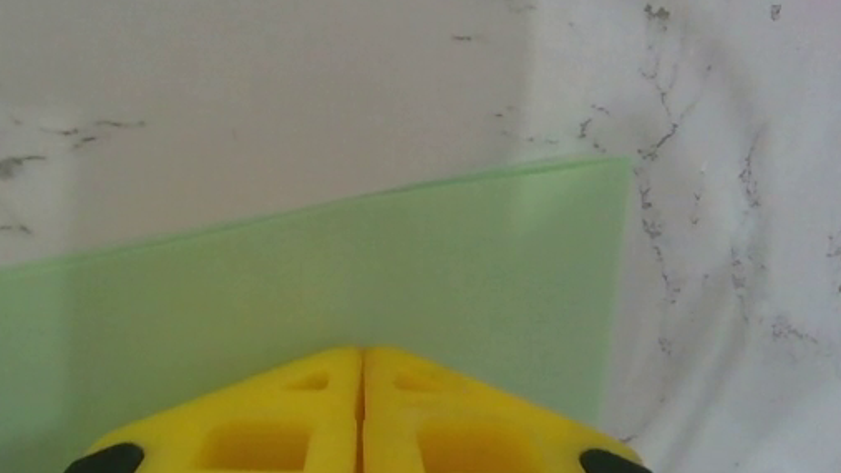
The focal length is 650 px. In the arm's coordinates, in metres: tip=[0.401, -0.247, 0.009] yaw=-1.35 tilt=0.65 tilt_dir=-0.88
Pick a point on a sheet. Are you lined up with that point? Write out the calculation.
Sheet: pixel (324, 264)
Going straight down, the gripper lands at: (361, 380)
Offset right in the image ≈ -0.007 m
Offset up in the image ≈ 0.020 m
Image right, in the arm's axes = (cos(yaw), sin(yaw)) = (cos(-1.35), sin(-1.35)) = (0.219, -0.976)
Image up, in the arm's axes = (-sin(yaw), cos(yaw)) = (0.976, 0.219)
Move = offset right × image right + offset up × image up = -0.007 × (0.219, -0.976) + 0.020 × (0.976, 0.219) = (0.018, 0.011) m
New position = tip + move = (0.401, -0.247) + (0.018, 0.011) = (0.419, -0.236) m
Length of the move = √(0.018² + 0.011²) = 0.021 m
Lined up (within 0.02 m)? 0.021 ≥ 0.02, so no
